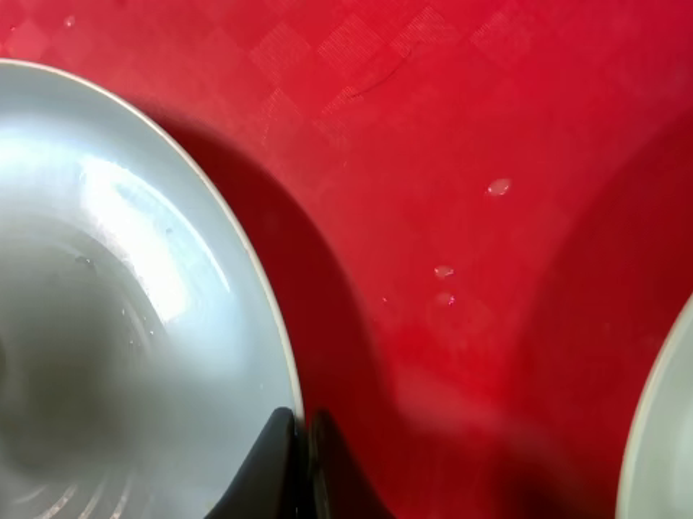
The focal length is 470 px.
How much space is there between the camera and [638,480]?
0.306 ft

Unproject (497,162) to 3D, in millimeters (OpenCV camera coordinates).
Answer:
(33, -22, 107)

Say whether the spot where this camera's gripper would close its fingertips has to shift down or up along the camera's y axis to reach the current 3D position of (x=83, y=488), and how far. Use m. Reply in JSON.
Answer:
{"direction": "down", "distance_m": 0.025}

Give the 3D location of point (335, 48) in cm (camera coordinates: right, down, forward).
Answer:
(-0.3, -5.2, 11.4)

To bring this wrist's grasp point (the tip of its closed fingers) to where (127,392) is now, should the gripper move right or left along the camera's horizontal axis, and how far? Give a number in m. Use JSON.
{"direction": "left", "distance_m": 0.046}

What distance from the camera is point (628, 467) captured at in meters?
0.094

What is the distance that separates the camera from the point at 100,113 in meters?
0.111

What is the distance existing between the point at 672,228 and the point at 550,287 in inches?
1.02

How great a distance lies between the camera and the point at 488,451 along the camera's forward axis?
4.09 inches

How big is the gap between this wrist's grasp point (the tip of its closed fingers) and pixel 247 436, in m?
0.020

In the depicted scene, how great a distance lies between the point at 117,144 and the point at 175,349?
2.10 inches

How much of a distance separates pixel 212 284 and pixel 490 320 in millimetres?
64

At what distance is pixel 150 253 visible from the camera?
11.3 centimetres

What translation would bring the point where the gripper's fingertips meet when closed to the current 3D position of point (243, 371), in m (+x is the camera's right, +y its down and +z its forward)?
(-0.015, -0.008, 0.013)

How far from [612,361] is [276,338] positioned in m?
0.071

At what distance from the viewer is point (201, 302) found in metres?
0.110

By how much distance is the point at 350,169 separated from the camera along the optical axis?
0.367 ft

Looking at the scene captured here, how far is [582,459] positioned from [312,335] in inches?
2.44

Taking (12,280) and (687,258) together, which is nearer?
(687,258)

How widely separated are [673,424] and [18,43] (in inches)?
7.48

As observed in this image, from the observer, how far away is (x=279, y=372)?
0.105 meters

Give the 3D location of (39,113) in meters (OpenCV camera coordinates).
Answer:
(-0.081, -0.039, 0.116)

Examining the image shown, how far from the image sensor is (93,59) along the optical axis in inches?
4.95
